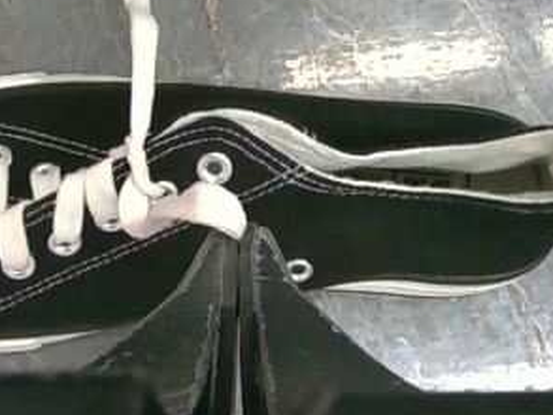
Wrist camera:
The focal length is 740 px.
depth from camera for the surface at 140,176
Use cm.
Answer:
~20.2 centimeters
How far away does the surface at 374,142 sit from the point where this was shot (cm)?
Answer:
~21.5 centimeters
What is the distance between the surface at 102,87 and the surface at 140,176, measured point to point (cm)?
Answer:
~5.3 centimeters
